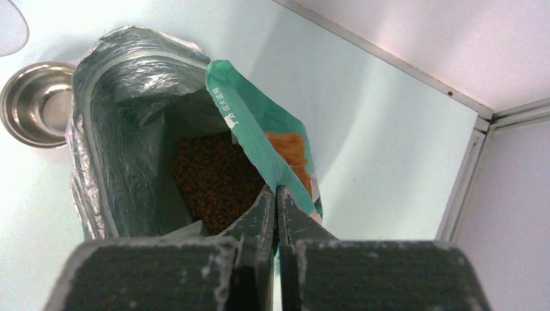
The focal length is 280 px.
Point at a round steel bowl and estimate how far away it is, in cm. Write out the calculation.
Location: (37, 92)
Edges: (31, 146), (38, 63)
Apparent size = √((38 - 31)² + (146 - 63)²) = 83 px
Physical size ≈ 12.7 cm
Distance = focal length · physical size / apparent size = 280 · 12.7 / 83 = 42.8 cm
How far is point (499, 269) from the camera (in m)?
0.478
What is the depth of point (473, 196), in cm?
58.4
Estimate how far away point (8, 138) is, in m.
0.449
